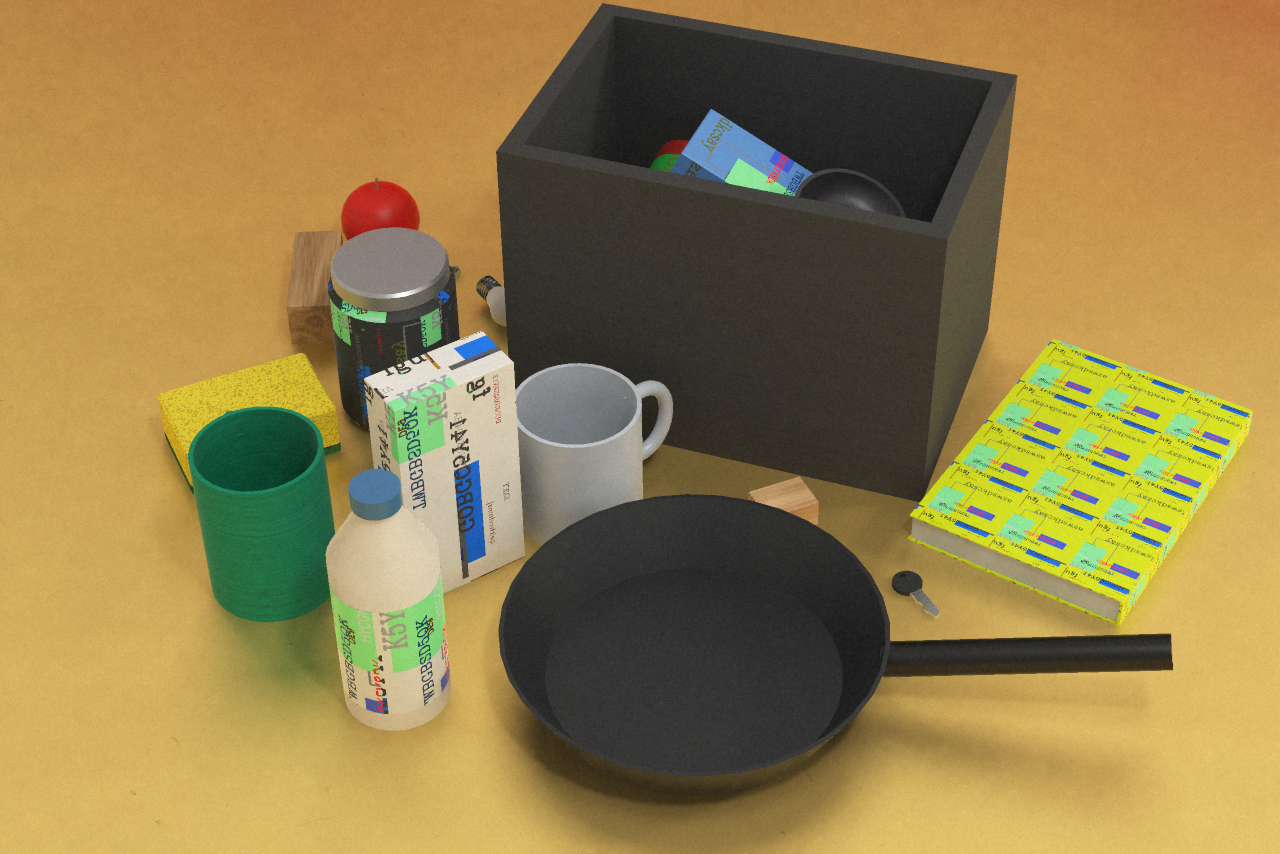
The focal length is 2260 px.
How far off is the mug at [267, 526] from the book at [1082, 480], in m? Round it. 0.5
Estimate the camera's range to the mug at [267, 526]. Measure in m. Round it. 1.4
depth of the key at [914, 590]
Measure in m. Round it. 1.5
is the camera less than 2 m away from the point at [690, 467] Yes
